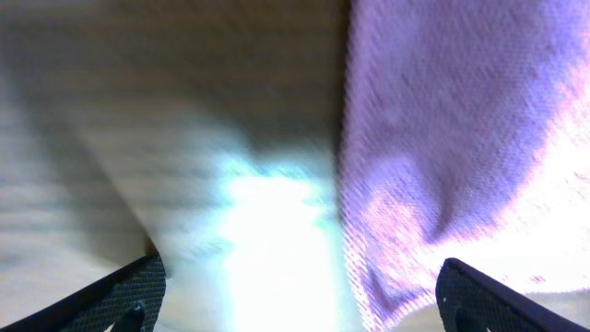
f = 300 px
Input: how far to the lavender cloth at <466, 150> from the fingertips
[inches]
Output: Roughly 2.5 inches.
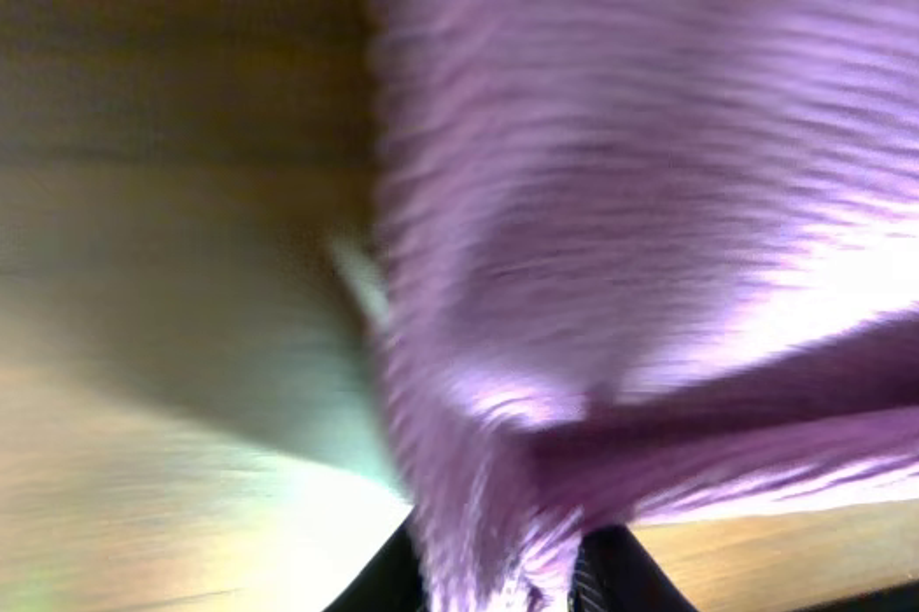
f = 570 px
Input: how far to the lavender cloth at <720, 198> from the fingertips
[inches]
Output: Roughly 2.4 inches.
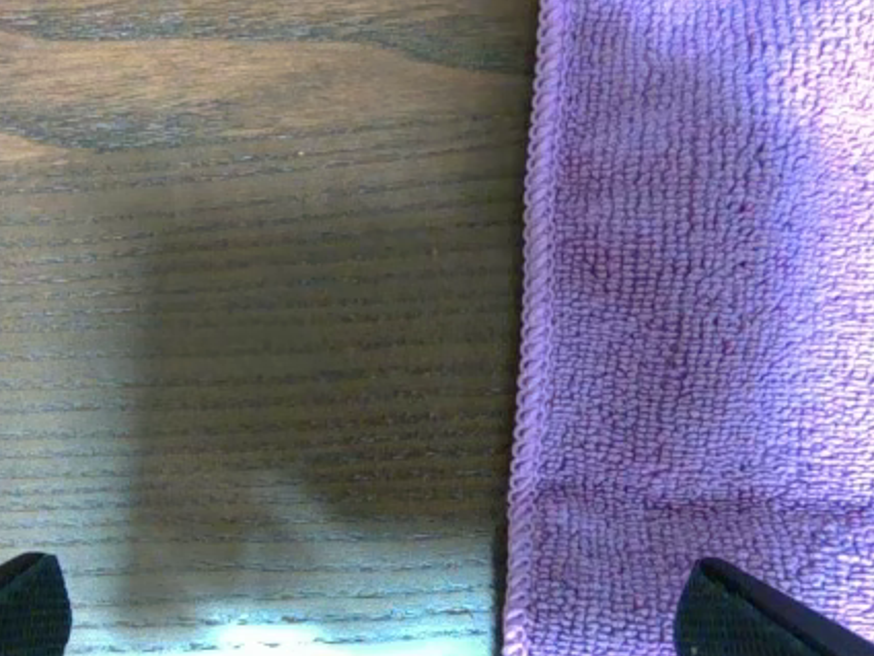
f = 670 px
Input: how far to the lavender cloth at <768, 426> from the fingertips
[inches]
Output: Roughly 3.0 inches.
